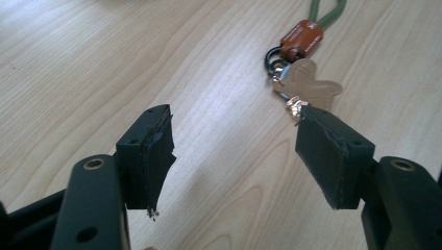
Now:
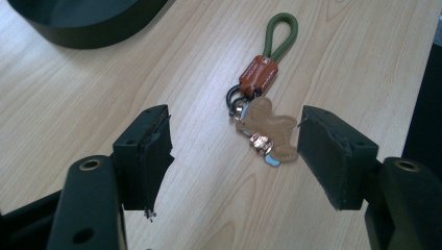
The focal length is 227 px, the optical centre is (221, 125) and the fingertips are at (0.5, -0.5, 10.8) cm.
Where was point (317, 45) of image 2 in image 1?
[365, 21]
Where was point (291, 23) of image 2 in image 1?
out of view
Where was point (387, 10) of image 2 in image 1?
out of view
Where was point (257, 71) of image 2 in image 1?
[301, 34]
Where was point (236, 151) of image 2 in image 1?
[270, 113]
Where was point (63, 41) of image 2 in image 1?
out of view
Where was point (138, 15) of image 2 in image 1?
out of view
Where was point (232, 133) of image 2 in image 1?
[268, 95]
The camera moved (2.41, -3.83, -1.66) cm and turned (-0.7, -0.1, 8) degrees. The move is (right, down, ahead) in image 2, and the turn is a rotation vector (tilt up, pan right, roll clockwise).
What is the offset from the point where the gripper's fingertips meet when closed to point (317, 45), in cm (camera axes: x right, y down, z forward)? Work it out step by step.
Match in image 1: (365, 21)
Lens distortion: small
With the camera's turn undone = (365, 21) rotated by (0.7, 0.1, -8) degrees = (350, -2)
Disparity in y = -2 − 45 = -47 px
Pixels from centre = -2 − 125 = -127 px
Depth = (focal length × move down − pixels from centre × move ahead) ÷ disparity = (227 × (-3.83) − (-127) × (-1.66)) ÷ (-47) = (-869.41 − 210.82) ÷ (-47) = -1080.23 ÷ (-47) = 23.0 cm
Right of the camera = (x − centre x) × depth ÷ focal length = (317 − 221) × 23.0 ÷ 227 = 9.7 cm
Down from the camera = (y − centre y) × depth ÷ focal length = (45 − 125) × 23.0 ÷ 227 = -8.1 cm
From the fingertips = (right, down, depth) − fingertips = (9.7, -8.1, 23.0) − (0.5, -0.5, 10.8) = (9.2, -7.6, 12.2) cm
Between the fingers? no
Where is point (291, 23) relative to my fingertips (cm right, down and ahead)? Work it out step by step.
Match in image 1: out of view, so can't triangulate
Estimated depth ≈ 23.1 cm
Right of the camera = (x − centre x) × depth ÷ focal length = (291 − 221) × 23.1 ÷ 227 = 7.1 cm
Down from the camera = (y − centre y) × depth ÷ focal length = (23 − 125) × 23.1 ÷ 227 = -10.4 cm
From the fingertips = (right, down, depth) − fingertips = (7.1, -10.4, 23.1) − (0.5, -0.5, 10.8) = (6.6, -9.9, 12.3) cm
Between the fingers? no
